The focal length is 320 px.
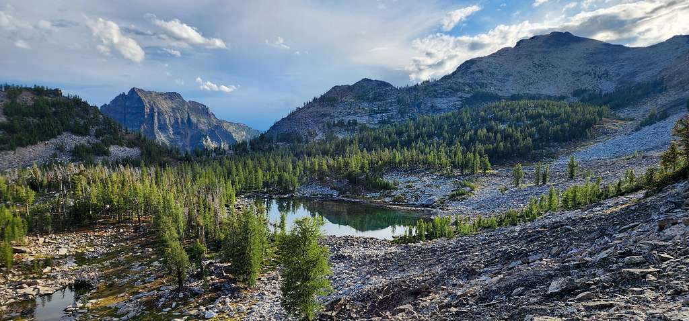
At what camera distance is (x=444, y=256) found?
136ft

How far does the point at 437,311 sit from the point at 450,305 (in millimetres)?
1184

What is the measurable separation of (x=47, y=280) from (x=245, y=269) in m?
33.0

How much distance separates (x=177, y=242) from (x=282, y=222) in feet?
80.3

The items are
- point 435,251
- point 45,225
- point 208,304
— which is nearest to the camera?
point 208,304

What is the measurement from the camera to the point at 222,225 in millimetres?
68562

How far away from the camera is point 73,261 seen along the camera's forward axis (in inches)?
2205

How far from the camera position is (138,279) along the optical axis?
47.9 metres

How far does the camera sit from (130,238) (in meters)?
68.8

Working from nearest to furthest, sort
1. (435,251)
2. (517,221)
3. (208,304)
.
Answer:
(208,304) < (435,251) < (517,221)

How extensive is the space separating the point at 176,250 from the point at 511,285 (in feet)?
122

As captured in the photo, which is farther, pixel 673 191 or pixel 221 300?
pixel 221 300

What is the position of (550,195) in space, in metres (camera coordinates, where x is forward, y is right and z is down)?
(67.38, 43.22, 7.29)

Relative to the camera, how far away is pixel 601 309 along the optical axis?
15.2 meters

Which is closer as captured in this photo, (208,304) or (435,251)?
(208,304)

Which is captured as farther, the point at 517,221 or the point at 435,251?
the point at 517,221

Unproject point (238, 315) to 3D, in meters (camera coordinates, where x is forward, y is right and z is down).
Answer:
(35.03, -11.58, 16.95)

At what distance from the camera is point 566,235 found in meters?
31.0

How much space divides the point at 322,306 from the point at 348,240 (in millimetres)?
35510

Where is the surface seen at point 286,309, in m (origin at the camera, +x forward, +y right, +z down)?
(29.06, -5.28, 13.52)

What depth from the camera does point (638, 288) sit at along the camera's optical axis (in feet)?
52.0

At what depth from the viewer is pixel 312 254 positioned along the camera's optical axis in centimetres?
2980

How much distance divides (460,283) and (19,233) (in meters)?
75.8
